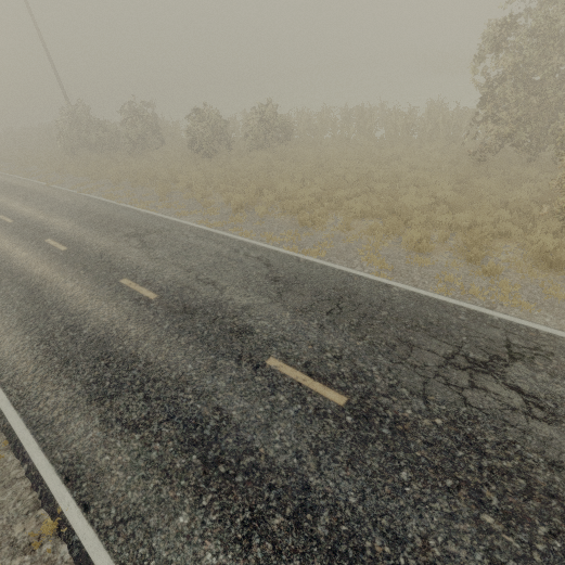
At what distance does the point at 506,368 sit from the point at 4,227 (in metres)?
19.2

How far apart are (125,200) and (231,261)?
10184mm

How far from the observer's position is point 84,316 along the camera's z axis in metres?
9.03

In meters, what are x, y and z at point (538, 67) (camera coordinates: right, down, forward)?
(8.92, -7.44, 11.93)

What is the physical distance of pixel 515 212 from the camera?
1034cm

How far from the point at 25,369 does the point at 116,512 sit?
4.54m

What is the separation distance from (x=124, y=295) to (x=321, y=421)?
6.64 m

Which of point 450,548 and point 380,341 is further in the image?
point 380,341

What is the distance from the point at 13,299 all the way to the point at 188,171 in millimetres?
12082

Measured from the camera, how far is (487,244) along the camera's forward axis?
8.89 m

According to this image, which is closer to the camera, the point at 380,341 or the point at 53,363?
the point at 380,341

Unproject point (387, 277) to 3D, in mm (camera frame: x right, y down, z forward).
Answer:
(2721, -124, 8770)

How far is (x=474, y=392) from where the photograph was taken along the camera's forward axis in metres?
5.32

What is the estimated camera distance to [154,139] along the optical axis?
94.7ft

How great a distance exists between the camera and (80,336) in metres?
8.34

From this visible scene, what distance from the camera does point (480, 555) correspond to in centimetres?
359

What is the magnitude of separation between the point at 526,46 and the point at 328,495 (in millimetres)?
14212

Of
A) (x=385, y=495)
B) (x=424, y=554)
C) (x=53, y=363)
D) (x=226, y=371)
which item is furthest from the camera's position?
(x=53, y=363)

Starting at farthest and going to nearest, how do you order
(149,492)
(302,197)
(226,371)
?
(302,197)
(226,371)
(149,492)

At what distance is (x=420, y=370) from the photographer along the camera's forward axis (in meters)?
5.86

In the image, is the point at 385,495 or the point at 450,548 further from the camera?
the point at 385,495
